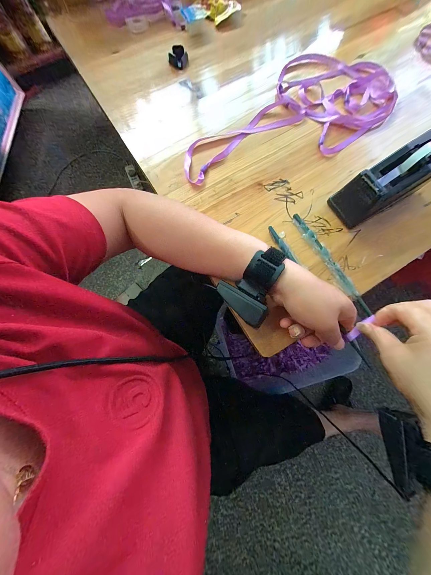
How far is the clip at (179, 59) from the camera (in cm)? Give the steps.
Opposite edges: (178, 44), (178, 70)
Physical span ≈ 5.1 cm
Span in the image = 70 − 44 = 26 px
Focal length ≈ 200 px
Depth = focal length × physical span / span in the image = 200 × 5.1 / 26 = 39.2 cm
